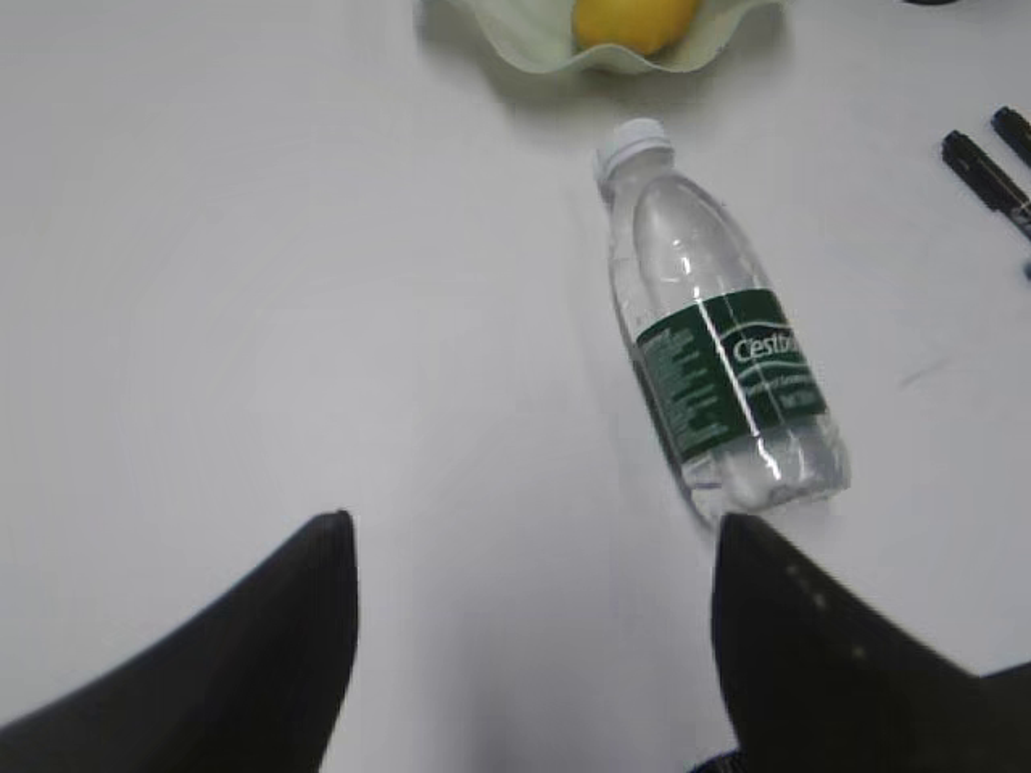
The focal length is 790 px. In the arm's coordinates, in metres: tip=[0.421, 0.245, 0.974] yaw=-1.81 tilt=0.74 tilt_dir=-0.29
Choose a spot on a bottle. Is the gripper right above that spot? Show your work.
Bottle: pixel (725, 353)
Spot straight below the gripper: (496, 637)
Gap right in the picture ≈ 0.082 m
Gap up in the picture ≈ 0.100 m
Picture right, in the arm's axes = (cos(yaw), sin(yaw)) = (cos(-1.81), sin(-1.81)) = (-0.237, -0.972)
Picture up, in the arm's axes = (-sin(yaw), cos(yaw)) = (0.972, -0.237)
Move = gap right × picture right + gap up × picture up = 0.082 × (-0.237, -0.972) + 0.100 × (0.972, -0.237) = (0.078, -0.103) m
Target = tip + move = (0.421, 0.245) + (0.078, -0.103) = (0.499, 0.142) m
Distance to move = √(0.078² + (-0.103)²) = 0.129 m
Lined up (within 0.02 m)? 0.129 ≥ 0.02, so no
